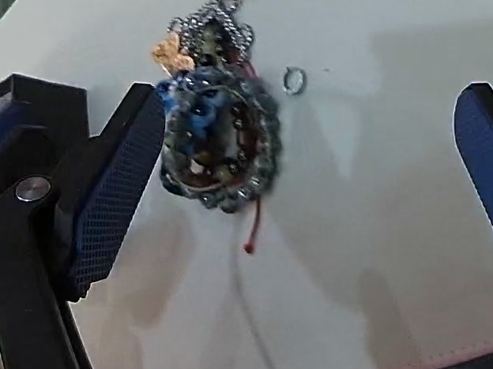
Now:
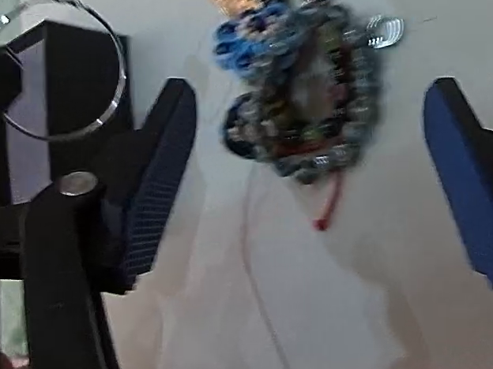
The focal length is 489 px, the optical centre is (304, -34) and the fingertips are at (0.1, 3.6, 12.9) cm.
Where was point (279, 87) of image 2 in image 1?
[199, 133]
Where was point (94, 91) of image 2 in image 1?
[57, 138]
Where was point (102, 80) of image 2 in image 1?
[63, 129]
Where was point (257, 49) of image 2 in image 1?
[183, 100]
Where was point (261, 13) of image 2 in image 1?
[190, 71]
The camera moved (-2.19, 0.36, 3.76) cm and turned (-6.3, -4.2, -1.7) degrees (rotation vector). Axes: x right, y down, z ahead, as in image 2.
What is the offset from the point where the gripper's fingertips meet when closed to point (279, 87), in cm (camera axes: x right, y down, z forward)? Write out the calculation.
Same point in image 1: (199, 133)
Lens distortion: too large to triangulate
Depth by eye ≈ 19.2 cm
Right of the camera ≈ -1.0 cm
Down from the camera ≈ 4.9 cm
Offset = (right, down, depth) - fingertips = (-1.0, 4.9, 19.2) - (0.1, 3.6, 12.9) = (-1.1, 1.3, 6.3) cm
Between the fingers? no
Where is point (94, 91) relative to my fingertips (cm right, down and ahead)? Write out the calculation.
Same point in image 1: (57, 138)
Lens distortion: too large to triangulate
Depth by eye ≈ 25.5 cm
Right of the camera ≈ -12.0 cm
Down from the camera ≈ 7.2 cm
Offset = (right, down, depth) - fingertips = (-12.0, 7.2, 25.5) - (0.1, 3.6, 12.9) = (-12.1, 3.6, 12.6) cm
Between the fingers? no
